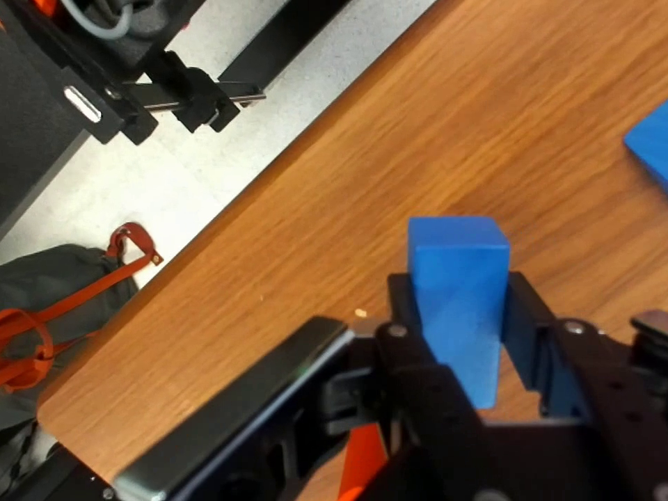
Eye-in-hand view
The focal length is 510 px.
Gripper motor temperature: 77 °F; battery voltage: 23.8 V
Query: The spot at pixel column 222, row 333 and the blue block near column 460, row 307: distance?
Result: 13.9 cm
Query: Which of the blue block near column 460, row 307 and the spot at pixel column 89, row 237 is the camera farther from?
Result: the spot at pixel column 89, row 237
Query: Which of these two is further from the camera: the spot at pixel column 66, row 476, the spot at pixel column 222, row 333?
Result: the spot at pixel column 66, row 476
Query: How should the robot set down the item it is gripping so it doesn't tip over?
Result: Lower it flat, then release slowly.
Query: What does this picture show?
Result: A black robot gripper holds a blue block over a wooden table, with another blue object at the right and a dark bag with orange straps beyond the table's edge.
Query: Relative to the camera, is the spot at pixel column 237, row 255 nearer than the spot at pixel column 589, row 101? Write 1 for yes and 0 for no.
Result: 0
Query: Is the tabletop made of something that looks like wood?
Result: Yes, it has wood grain.
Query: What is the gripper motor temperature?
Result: The gripper motor temperature is 77 °F.
